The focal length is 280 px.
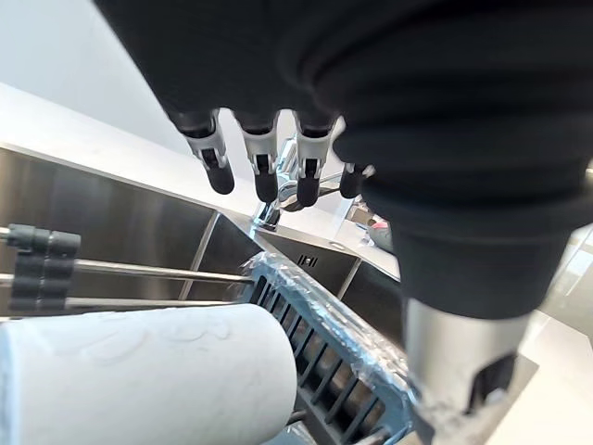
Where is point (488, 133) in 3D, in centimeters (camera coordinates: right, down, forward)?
(3.2, -1.7, 4.9)

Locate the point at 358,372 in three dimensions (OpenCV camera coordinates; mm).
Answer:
(37, 99, 196)

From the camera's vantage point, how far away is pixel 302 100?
79 mm

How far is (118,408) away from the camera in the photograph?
89 mm

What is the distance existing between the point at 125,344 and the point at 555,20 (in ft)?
0.455

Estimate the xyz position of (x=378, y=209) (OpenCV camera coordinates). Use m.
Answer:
(0.018, -0.005, 0.069)

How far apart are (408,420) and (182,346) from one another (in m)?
0.144

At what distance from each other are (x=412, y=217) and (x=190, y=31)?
6.5cm

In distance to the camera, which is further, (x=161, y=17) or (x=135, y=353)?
(x=135, y=353)

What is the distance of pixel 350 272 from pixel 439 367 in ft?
1.914

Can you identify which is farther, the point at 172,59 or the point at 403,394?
the point at 403,394

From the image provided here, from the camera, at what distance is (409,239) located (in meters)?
0.067

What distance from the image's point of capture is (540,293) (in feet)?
0.222

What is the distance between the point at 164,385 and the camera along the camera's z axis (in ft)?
0.322

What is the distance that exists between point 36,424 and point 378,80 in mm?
125

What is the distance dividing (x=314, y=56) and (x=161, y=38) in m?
0.037

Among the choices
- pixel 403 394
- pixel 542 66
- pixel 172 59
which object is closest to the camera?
pixel 542 66

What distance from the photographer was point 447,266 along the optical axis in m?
0.064

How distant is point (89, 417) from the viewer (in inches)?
3.30

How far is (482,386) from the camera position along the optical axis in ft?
0.265

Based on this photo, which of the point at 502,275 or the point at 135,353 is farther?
the point at 135,353

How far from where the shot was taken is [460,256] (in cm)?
6.1

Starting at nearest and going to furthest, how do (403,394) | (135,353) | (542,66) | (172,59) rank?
1. (542,66)
2. (172,59)
3. (135,353)
4. (403,394)
